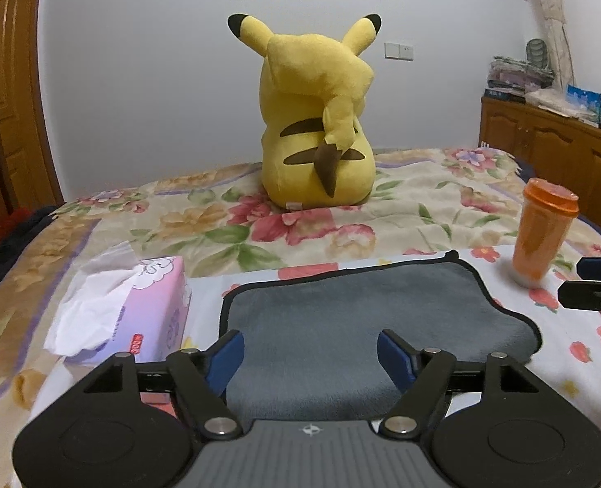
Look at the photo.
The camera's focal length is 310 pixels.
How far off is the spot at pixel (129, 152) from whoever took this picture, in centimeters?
140.4 centimeters.
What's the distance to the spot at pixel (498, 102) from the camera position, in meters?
1.372 meters.
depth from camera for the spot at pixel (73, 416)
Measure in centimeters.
4.9 centimeters.
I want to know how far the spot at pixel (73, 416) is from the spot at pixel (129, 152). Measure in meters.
1.695 meters.
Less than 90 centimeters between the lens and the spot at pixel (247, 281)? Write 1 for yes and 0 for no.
1
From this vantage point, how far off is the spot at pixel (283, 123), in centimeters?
56.5 centimeters.
